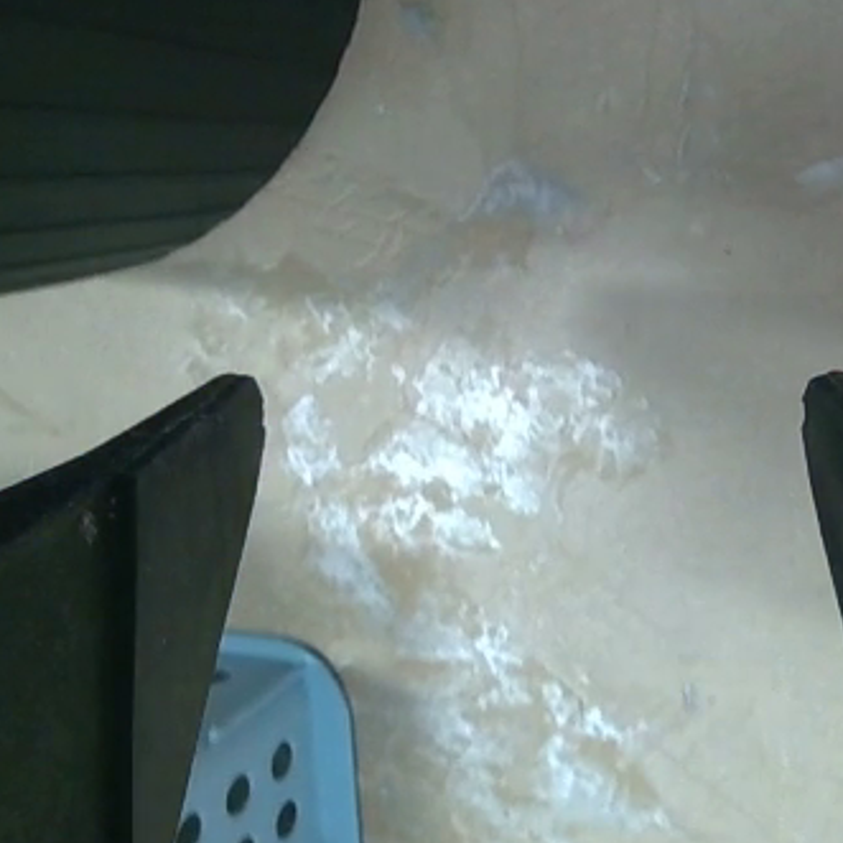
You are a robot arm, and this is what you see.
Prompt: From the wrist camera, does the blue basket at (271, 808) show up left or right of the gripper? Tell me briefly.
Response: The blue basket at (271, 808) lies to the gripper's left.

